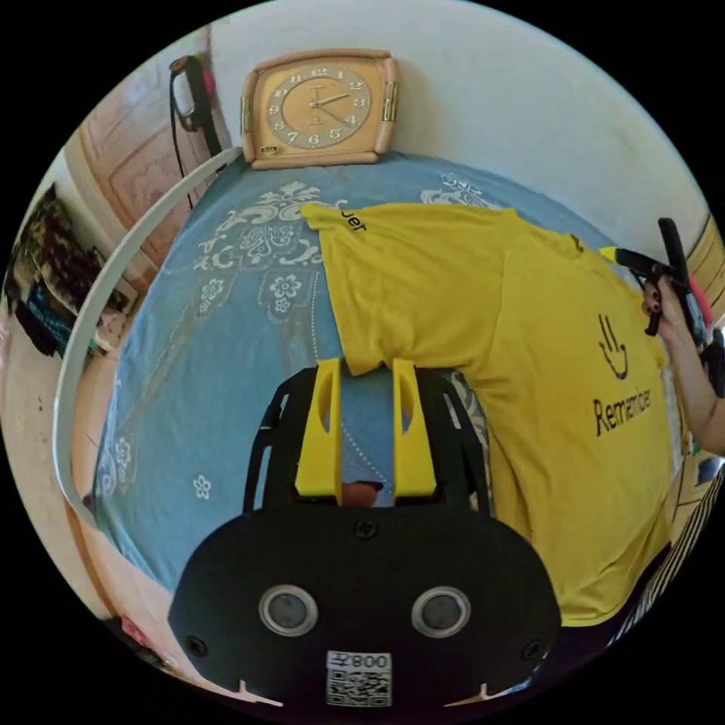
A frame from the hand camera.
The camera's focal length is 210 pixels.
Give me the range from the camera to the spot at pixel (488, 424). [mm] About 230mm from the camera.
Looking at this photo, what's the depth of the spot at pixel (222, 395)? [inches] Estimated at 9.5in.
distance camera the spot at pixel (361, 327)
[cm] Maybe 27.0cm.
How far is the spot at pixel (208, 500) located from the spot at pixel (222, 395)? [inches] Roughly 5.6in.
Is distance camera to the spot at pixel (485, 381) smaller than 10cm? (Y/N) N.
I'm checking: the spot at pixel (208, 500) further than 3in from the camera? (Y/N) Y.
